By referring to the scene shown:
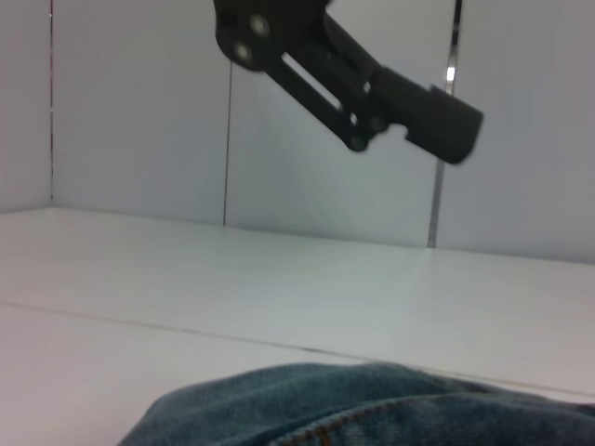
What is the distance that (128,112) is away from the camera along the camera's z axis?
1.100 meters

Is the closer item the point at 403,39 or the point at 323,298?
the point at 323,298

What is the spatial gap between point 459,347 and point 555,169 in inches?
21.08

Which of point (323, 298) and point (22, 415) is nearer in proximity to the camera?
point (22, 415)

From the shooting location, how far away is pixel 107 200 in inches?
44.24

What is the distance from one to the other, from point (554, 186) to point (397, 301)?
1.451 feet

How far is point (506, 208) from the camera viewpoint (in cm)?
93.8

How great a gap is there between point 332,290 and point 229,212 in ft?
1.482

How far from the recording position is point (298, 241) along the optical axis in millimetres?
964

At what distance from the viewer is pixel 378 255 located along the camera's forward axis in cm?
88.2

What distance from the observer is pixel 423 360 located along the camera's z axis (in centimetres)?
45.6

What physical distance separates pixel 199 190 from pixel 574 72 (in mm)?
671

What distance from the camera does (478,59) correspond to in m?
0.924

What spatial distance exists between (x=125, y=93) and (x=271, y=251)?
482mm

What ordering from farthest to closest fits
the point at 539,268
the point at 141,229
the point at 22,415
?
the point at 141,229 → the point at 539,268 → the point at 22,415

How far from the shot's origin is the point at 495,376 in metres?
0.433

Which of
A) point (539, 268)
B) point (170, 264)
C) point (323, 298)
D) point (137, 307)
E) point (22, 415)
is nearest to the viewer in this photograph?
point (22, 415)

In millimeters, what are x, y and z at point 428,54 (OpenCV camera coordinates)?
(208, -285, 943)

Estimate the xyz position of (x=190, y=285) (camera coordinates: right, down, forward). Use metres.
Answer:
(-0.127, 0.068, 0.633)

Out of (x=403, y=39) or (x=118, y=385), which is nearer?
(x=118, y=385)

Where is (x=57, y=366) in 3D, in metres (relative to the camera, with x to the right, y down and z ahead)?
(-0.171, 0.098, 0.395)

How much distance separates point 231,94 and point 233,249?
340mm

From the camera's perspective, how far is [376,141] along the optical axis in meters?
0.981
